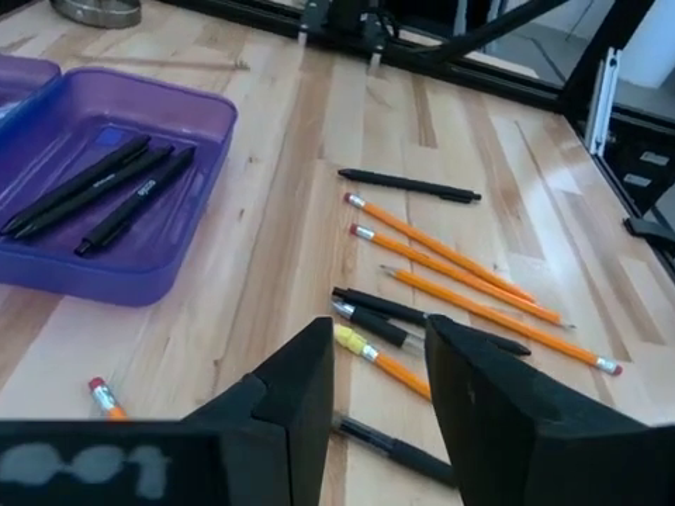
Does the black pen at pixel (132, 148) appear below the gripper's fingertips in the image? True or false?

False.

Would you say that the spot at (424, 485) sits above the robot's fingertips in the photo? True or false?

False.

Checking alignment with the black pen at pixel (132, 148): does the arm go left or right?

left

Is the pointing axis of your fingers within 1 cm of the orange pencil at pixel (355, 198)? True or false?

false

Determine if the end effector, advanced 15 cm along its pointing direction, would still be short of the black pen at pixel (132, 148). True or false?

true

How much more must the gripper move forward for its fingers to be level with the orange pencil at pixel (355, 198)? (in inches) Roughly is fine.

It's 11 in.

